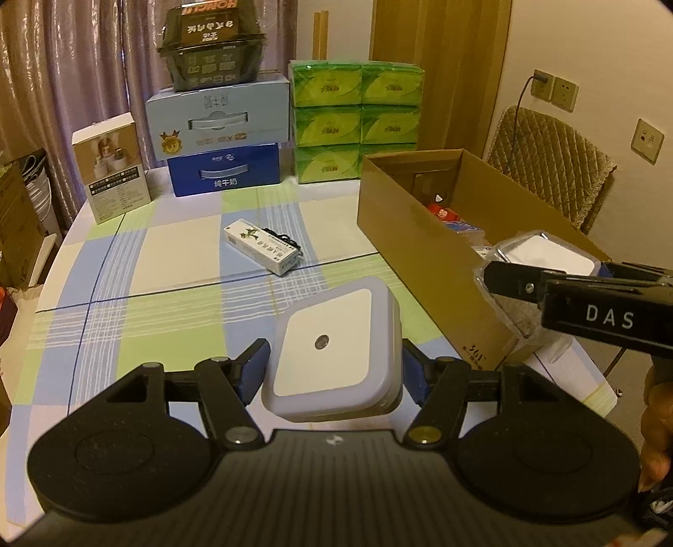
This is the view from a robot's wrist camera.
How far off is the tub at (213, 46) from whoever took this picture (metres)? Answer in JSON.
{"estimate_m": 0.410}

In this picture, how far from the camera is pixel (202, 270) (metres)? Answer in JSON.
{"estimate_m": 0.437}

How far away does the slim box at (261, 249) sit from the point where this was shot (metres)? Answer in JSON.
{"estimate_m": 0.436}

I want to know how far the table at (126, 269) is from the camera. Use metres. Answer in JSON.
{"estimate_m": 0.425}

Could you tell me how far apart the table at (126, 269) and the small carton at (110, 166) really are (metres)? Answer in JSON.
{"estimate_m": 0.219}

